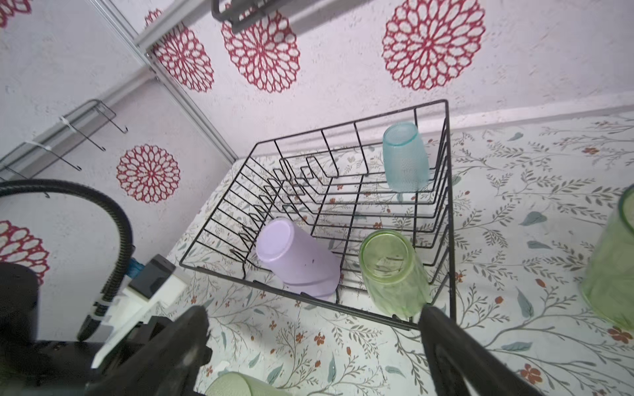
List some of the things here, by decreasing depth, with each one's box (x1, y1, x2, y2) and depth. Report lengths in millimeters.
- black wire dish rack: [180, 100, 456, 329]; 529 mm
- blue glass cup: [383, 122, 430, 192]; 364 mm
- purple plastic cup: [256, 218, 340, 298]; 293 mm
- green glass cup: [359, 230, 430, 319]; 235 mm

